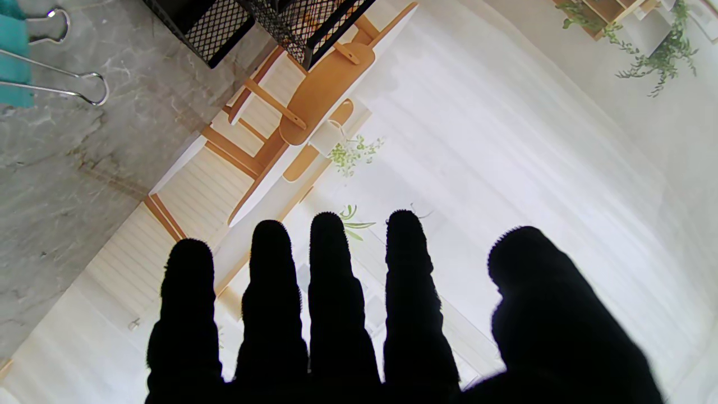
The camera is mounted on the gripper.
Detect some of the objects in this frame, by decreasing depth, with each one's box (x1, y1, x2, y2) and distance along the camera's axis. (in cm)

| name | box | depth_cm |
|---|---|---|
| green potted plant | [338, 205, 376, 241] | 44.5 |
| green potted plant | [329, 135, 384, 177] | 43.9 |
| black mesh metal basket | [142, 0, 255, 68] | 23.4 |
| black mesh metal basket | [238, 0, 375, 70] | 20.1 |

